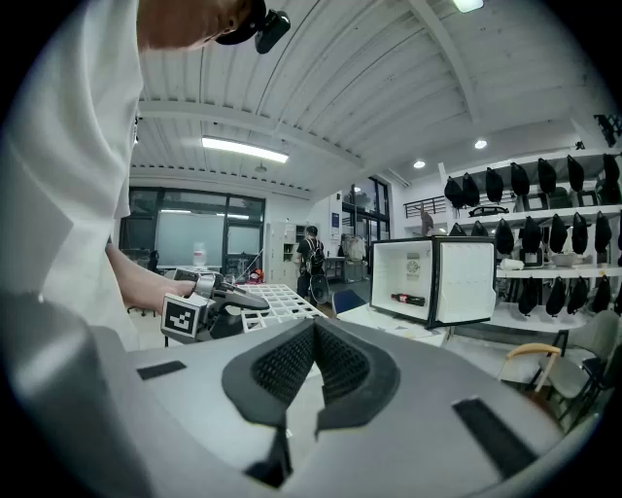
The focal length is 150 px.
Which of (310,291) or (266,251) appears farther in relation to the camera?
(266,251)

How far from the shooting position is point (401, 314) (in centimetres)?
71.8

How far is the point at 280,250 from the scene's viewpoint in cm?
315.5

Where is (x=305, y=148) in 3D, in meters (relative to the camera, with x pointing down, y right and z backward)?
(-1.636, -0.138, -2.156)

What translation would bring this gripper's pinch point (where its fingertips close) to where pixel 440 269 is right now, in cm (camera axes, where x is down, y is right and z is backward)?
(5.1, 59.2, -44.5)

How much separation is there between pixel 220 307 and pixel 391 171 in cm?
630.0

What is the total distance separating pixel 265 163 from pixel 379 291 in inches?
116.06

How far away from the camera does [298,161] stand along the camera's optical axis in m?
2.577

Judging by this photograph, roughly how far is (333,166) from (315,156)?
1.608 feet

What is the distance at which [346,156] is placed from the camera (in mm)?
2202

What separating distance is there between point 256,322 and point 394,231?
647.1cm

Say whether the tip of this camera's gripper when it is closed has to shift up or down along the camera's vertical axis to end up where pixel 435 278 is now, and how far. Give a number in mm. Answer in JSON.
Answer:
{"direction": "down", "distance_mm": 92}

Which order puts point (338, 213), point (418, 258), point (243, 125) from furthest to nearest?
point (338, 213) → point (243, 125) → point (418, 258)

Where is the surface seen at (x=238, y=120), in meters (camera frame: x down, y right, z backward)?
(-1.530, -0.906, -1.320)

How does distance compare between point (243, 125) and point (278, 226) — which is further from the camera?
point (278, 226)

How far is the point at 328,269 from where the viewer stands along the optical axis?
4253 mm

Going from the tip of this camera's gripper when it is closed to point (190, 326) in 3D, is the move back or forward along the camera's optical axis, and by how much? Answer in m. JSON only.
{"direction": "forward", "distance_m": 0.043}

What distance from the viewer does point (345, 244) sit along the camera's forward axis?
4.739m

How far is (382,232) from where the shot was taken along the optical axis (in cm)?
586.5

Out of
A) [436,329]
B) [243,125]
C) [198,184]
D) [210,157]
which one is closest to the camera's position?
[436,329]

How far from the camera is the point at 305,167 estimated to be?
2.788m

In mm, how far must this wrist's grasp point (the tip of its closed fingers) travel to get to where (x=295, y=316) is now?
162

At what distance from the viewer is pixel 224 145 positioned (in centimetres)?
147.4

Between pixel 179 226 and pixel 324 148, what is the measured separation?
11.165ft

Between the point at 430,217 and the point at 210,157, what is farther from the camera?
the point at 210,157

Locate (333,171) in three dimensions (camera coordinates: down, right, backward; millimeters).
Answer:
(-1590, 416, -2869)

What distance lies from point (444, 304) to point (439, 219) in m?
6.294
